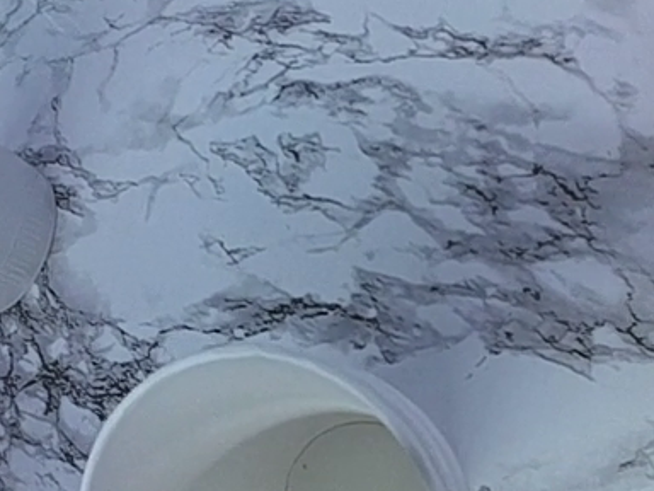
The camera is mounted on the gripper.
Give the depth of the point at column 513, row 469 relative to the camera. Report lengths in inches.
The depth is 8.9 in.
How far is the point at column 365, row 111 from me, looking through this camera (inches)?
I'd say 11.9 in.
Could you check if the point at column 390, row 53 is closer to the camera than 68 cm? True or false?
true
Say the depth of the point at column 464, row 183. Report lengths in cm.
Maybe 27.4 cm.
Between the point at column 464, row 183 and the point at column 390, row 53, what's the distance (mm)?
Close to 89 mm.
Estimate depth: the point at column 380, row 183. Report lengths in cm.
I'd estimate 28.7 cm.
